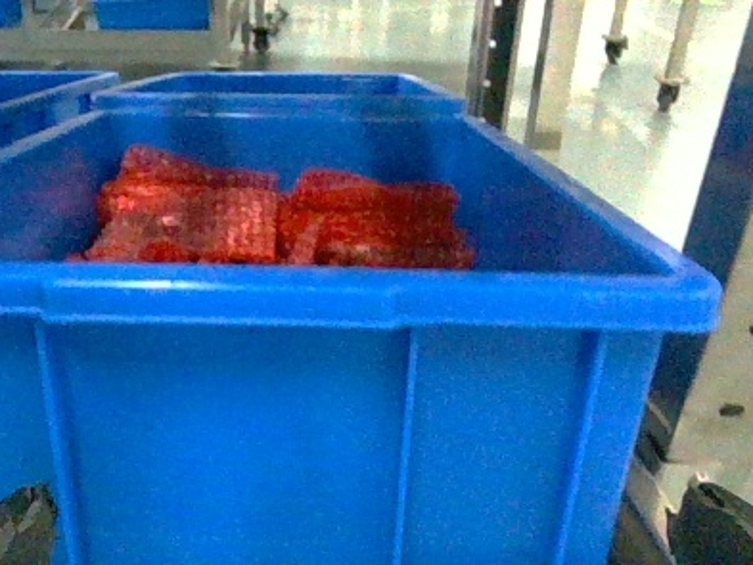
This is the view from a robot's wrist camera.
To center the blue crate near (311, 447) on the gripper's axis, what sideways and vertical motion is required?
0.003 m to the left; 0.113 m down
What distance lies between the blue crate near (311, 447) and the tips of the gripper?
Around 0.190 m
